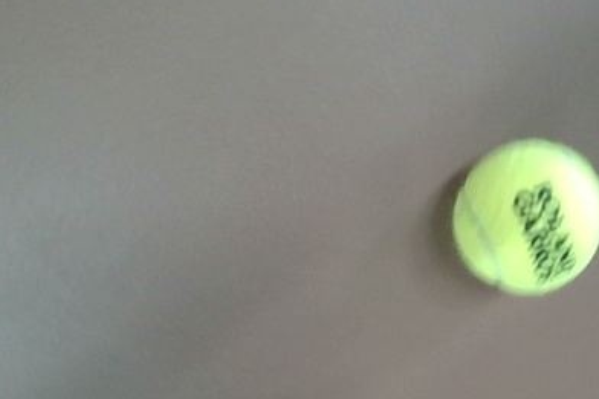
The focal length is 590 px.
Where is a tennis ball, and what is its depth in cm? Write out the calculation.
Pixel: (529, 208)
Opposite edges: (498, 286), (562, 145)
Span in pixels = √((562 - 498)² + (286 - 145)²) = 155 px
Physical span ≈ 6.7 cm
Depth = focal length × physical span / span in pixels = 590 × 6.7 / 155 = 25.5 cm
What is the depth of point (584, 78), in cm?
29.3
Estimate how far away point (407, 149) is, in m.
0.291
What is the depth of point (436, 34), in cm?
27.6
